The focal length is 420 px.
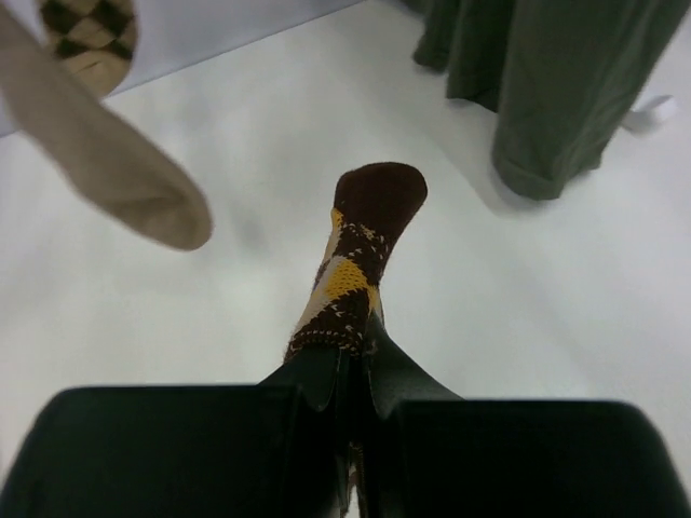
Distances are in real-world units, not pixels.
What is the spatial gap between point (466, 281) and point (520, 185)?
0.308ft

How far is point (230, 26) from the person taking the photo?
1.822 feet

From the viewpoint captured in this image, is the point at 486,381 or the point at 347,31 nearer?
the point at 486,381

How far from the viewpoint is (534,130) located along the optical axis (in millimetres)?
315

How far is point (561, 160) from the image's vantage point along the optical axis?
313 millimetres

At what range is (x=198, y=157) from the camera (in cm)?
46.3

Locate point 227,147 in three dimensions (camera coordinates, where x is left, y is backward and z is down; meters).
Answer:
(0.136, -0.464, -0.124)

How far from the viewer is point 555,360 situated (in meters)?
0.30

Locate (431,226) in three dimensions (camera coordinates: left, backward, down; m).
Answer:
(-0.070, -0.371, -0.029)

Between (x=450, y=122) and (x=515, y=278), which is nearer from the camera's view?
(x=515, y=278)

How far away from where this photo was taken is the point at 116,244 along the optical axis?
0.42 meters

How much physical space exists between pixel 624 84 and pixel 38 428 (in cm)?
32.6

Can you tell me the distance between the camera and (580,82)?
0.890ft

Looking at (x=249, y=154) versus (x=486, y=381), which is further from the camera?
(x=249, y=154)

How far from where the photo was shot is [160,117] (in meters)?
0.51

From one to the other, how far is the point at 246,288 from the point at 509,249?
0.23 m

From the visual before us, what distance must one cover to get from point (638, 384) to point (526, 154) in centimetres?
18.3

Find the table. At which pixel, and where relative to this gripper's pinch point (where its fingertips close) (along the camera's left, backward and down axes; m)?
(475,259), offset (-0.102, -0.198, -0.019)
